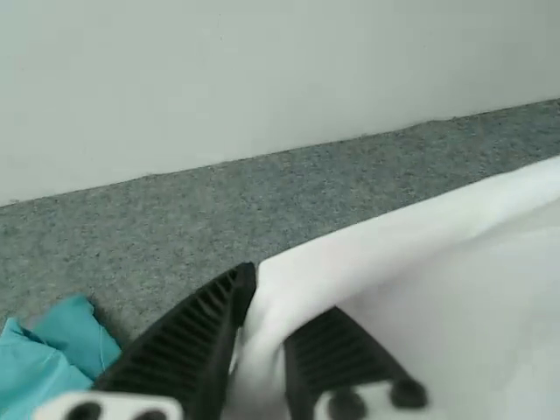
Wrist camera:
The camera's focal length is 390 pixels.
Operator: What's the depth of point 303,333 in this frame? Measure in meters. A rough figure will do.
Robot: Depth: 0.11 meters.
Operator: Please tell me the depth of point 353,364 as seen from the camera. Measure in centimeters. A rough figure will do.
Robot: The depth is 9 centimeters.
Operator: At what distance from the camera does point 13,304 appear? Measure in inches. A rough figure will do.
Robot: It's roughly 17 inches from the lens.
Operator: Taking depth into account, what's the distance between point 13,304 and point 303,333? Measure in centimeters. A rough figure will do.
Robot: It's about 44 centimeters.
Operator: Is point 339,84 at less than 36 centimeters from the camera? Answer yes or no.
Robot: no
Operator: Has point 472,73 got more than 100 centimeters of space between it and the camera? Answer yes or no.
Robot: no
